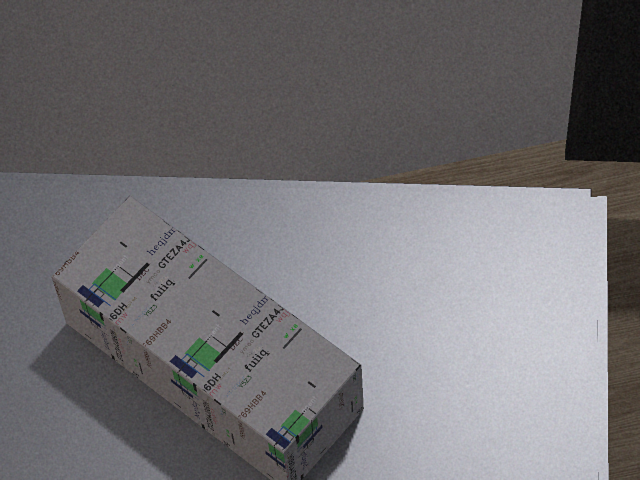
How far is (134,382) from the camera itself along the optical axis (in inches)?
60.79

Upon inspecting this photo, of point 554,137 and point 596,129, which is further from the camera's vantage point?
point 554,137

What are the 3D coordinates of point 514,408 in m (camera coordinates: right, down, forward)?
(0.131, 0.114, 1.524)

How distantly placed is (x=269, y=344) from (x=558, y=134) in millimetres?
1613

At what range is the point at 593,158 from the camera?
74.36 inches

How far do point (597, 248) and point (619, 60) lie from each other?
0.752 ft

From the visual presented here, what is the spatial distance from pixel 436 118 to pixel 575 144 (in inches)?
46.67

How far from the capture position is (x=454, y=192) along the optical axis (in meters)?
1.613

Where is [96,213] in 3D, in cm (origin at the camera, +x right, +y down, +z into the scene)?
(-15.9, -1.9, 160.6)

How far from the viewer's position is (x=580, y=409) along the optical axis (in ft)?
4.994

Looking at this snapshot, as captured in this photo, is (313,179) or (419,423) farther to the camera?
(313,179)

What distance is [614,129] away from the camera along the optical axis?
1.844 meters

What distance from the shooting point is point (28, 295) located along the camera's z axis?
1578mm

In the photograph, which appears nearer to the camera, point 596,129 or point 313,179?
point 596,129

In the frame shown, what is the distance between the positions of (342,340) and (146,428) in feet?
0.483

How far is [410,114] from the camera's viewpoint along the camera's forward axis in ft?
10.025

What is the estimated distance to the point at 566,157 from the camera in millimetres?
1890
